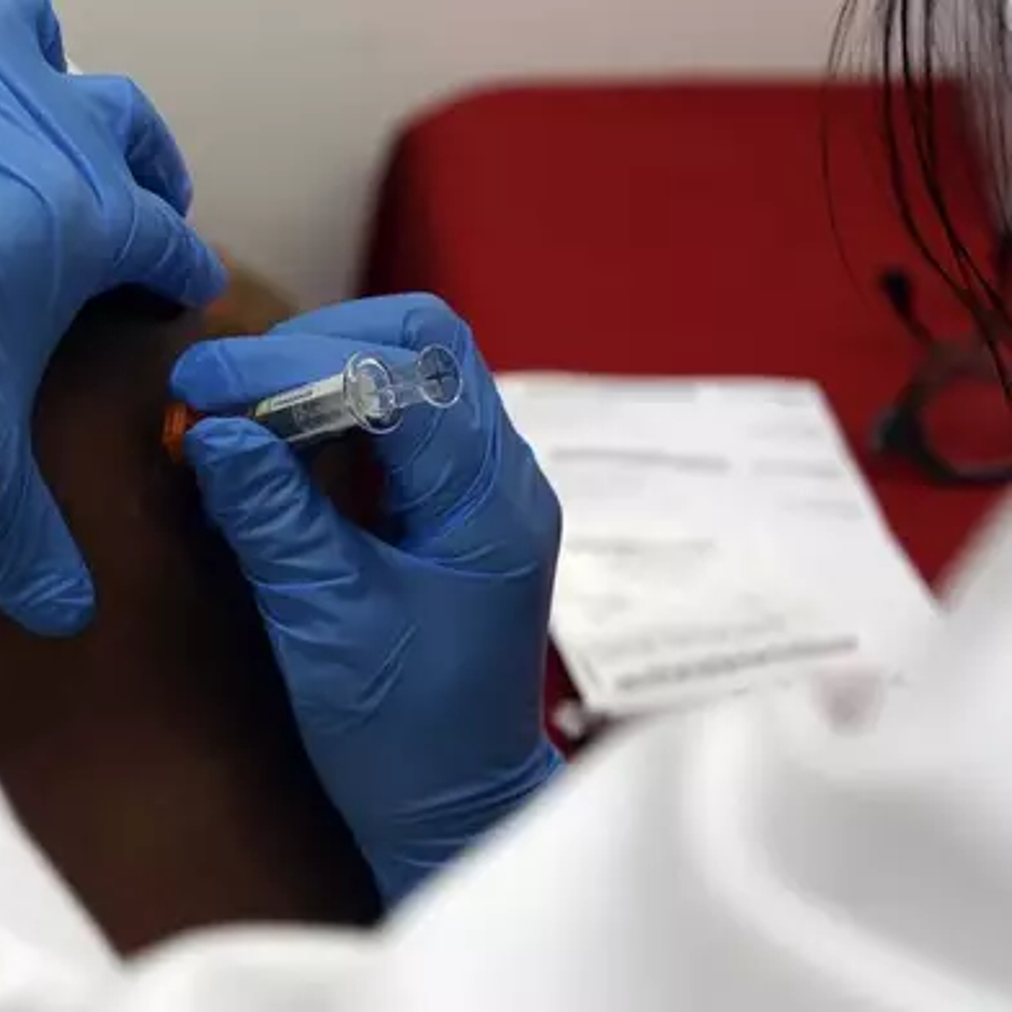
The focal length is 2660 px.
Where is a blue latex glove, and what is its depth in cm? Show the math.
Location: (396, 607)
Edges: (318, 313), (463, 845)
Span in pixels = sqrt((463 - 318)^2 + (845 - 313)^2) = 551 px
Physical span ≈ 15.6 cm
Distance from the camera = focal length * physical span / span in pixels = 2660 * 15.6 / 551 = 75.3 cm
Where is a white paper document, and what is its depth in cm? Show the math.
Location: (711, 540)
Edges: (499, 385), (902, 649)
Span in pixels = sqrt((902 - 499)^2 + (649 - 385)^2) = 482 px
Physical span ≈ 18.1 cm
Distance from the camera = focal length * physical span / span in pixels = 2660 * 18.1 / 482 = 99.9 cm
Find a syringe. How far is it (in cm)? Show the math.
Location: (344, 401)
Edges: (163, 440), (460, 375)
Span in pixels = sqrt((460 - 163)^2 + (440 - 375)^2) = 304 px
Physical span ≈ 8.3 cm
Distance from the camera = focal length * physical span / span in pixels = 2660 * 8.3 / 304 = 72.6 cm
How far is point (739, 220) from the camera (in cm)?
116.5
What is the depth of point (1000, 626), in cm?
47.8
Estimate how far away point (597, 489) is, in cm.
102.0
